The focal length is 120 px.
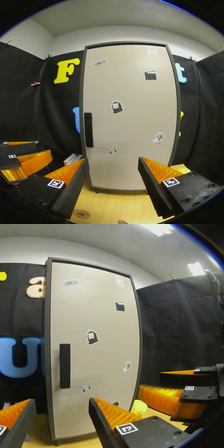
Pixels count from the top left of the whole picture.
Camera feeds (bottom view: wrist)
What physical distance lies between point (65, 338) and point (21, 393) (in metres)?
0.650

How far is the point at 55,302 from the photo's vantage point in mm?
318

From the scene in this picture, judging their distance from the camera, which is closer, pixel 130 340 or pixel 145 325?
pixel 130 340

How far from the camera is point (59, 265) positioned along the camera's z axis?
338 mm

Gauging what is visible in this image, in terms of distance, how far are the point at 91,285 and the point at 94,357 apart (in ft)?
0.917

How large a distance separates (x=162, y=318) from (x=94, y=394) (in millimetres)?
1292

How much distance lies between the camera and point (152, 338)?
4.767ft

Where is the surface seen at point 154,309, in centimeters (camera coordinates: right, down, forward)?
(55.5, -35.1, 141.1)

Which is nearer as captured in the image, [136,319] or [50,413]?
[50,413]

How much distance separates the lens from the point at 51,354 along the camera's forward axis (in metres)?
0.301

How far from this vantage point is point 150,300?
55.91 inches

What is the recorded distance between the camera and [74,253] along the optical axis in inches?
41.52

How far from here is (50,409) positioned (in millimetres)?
286

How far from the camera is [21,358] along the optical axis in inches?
23.03

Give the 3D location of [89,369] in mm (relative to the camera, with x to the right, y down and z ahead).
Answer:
(-65, 120, 369)

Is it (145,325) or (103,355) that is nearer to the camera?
(103,355)

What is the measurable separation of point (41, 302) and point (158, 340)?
4.331 feet
